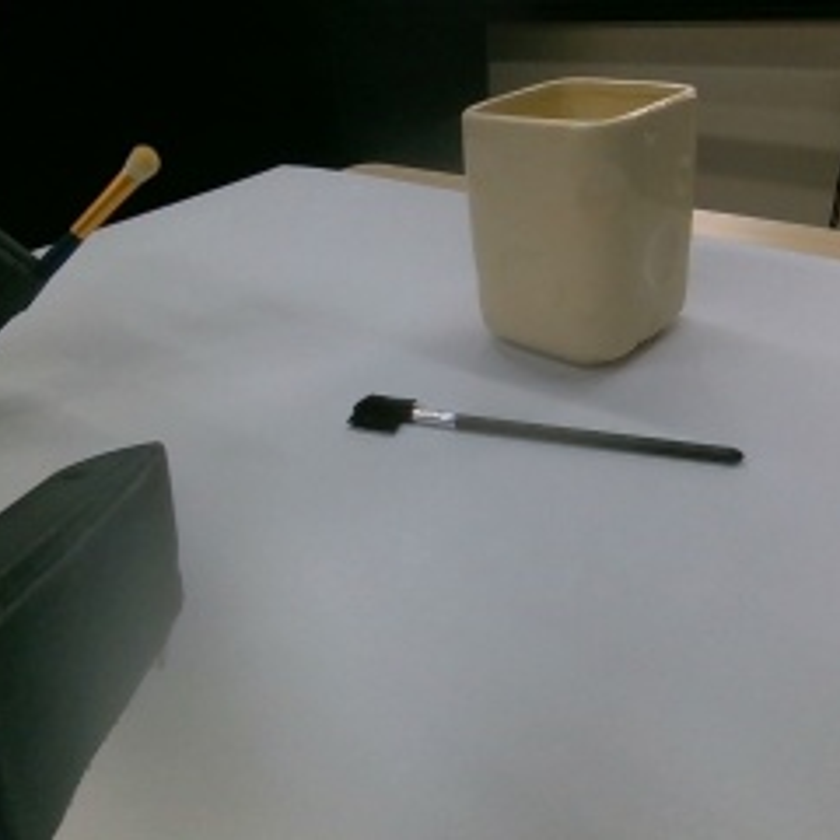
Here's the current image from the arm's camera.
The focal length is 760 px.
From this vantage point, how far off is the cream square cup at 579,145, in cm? 28.9 centimetres
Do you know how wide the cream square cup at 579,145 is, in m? 0.098 metres
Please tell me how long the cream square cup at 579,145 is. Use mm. 138 millimetres
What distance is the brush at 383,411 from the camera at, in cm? 33.3 centimetres
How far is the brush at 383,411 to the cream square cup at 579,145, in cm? 13.6 centimetres
